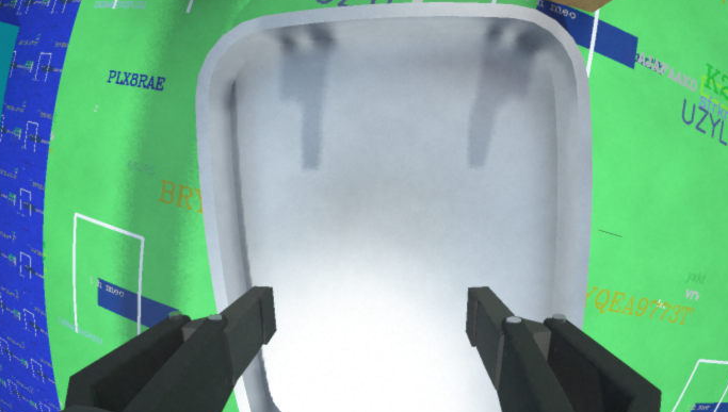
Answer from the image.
Prompt: Which has the larger depth value, the spot at pixel (647, 176) or the spot at pixel (285, 409)?
Response: the spot at pixel (285, 409)

Prompt: The spot at pixel (191, 199) — depth in cm?
Response: 23.0 centimeters

Prompt: How far into the scene is the tray at (392, 209), counting from the camera in cm?
Response: 21.9 centimeters

Prompt: Need depth of the spot at pixel (377, 344) from the camera. (in cm)
Response: 23.1 centimeters

Prompt: Give the depth of the spot at pixel (411, 153) relative to the camera. (in cm)
Response: 21.5 centimeters

Prompt: Camera-to-spot at pixel (681, 3) range in cm?
Response: 18.8 centimeters

Prompt: Distance of the tray at (392, 209) relative to the spot at pixel (191, 199) in cm?
Response: 12.4 centimeters

Prompt: Estimate the camera's range to the spot at pixel (150, 270). (in cm)
Response: 23.9 centimeters

